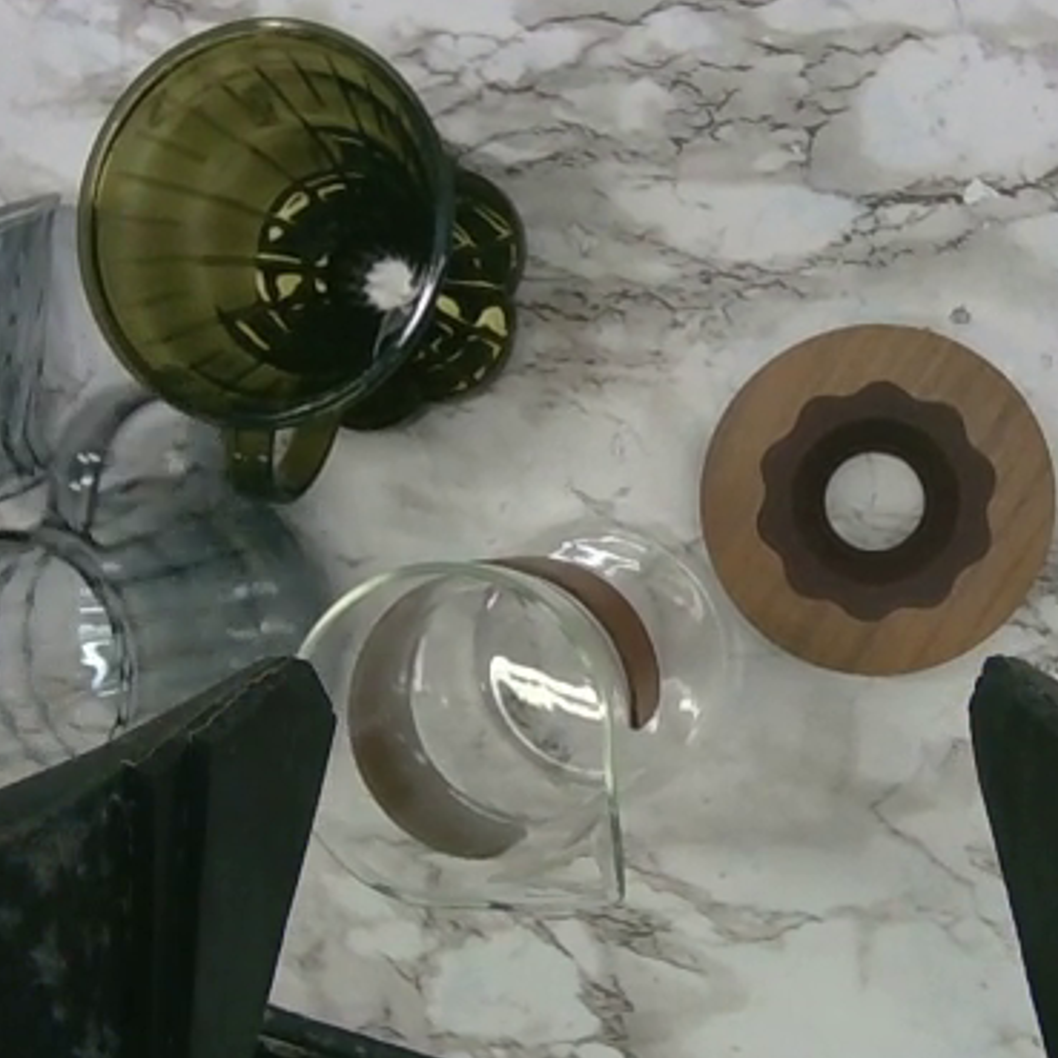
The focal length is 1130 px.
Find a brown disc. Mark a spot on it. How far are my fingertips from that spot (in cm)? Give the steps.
Where the fingertips would meet: pixel (641, 686), depth ≈ 14.9 cm
Brown disc: pixel (870, 388), depth ≈ 31.9 cm
Ahead = object depth - fingertip depth = 31.9 - 14.9 = 17.0 cm
Right of the fingertips ≈ 5.8 cm
Down from the fingertips ≈ -6.2 cm
Distance = √(ahead² + right² + down²) = √(17.0² + 5.8² + (-6.2)²) = 19.0 cm
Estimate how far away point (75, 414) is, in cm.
39.1
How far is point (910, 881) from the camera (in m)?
0.348
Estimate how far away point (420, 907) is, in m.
0.376
